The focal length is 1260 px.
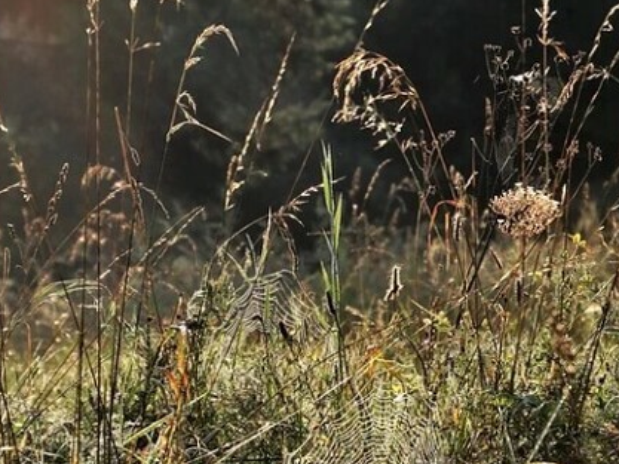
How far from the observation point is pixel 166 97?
1541cm

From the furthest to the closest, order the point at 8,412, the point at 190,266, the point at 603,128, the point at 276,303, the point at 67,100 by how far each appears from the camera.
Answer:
the point at 603,128 > the point at 67,100 > the point at 190,266 > the point at 276,303 > the point at 8,412

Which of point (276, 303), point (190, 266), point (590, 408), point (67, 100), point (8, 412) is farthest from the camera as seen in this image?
point (67, 100)

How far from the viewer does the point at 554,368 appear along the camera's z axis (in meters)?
2.49

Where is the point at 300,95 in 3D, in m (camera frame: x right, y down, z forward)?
(-0.13, -1.91, 17.62)

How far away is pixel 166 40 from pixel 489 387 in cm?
1362

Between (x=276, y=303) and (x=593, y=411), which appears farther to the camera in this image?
(x=276, y=303)

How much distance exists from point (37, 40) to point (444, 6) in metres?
7.04

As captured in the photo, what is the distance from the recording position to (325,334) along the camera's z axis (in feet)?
8.64

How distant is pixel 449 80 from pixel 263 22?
16.0 ft

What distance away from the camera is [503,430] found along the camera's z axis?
6.77 feet

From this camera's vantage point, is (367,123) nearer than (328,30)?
Yes

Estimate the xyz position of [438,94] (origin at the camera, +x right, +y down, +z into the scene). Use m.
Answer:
(2.03, -2.17, 19.85)

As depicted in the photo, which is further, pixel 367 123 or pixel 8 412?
pixel 367 123

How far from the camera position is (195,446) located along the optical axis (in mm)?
2312

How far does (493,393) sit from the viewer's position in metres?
2.27

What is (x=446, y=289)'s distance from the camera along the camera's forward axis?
10.4 feet

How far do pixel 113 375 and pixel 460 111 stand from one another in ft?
59.1

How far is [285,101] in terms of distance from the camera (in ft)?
54.9

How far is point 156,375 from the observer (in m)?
2.55

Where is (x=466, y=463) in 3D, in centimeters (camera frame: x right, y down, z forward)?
(27, 39, 214)

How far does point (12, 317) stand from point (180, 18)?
13.5 metres

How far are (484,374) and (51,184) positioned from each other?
13.6 meters
